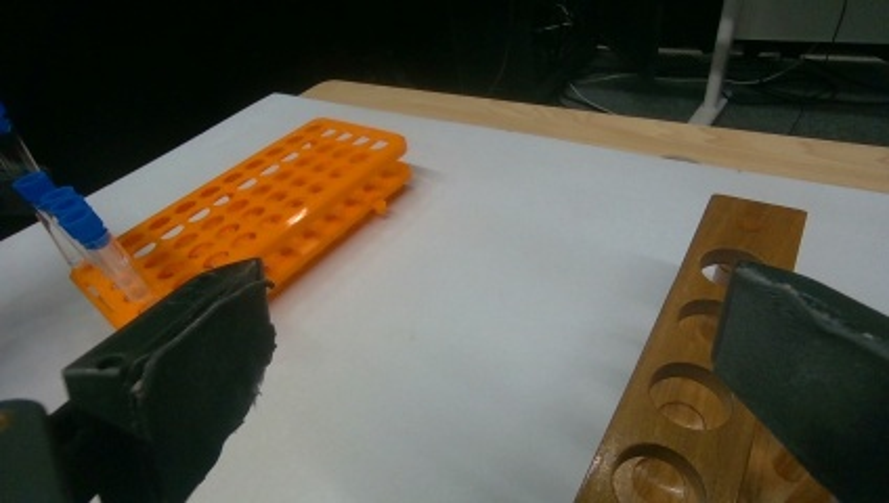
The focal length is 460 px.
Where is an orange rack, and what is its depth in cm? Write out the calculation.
Position in the image: (286, 204)
Edge pixels: (151, 292), (404, 139)
Size in the image = √((404 − 151)² + (292 − 139)²) = 296 px
Actual size ≈ 21.2 cm
Depth = focal length × actual size / size in the image = 460 × 21.2 / 296 = 32.9 cm
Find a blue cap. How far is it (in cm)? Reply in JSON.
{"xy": [32, 185], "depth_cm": 25.9}
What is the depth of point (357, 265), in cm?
34.2
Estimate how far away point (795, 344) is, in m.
0.067
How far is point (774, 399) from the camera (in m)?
0.070
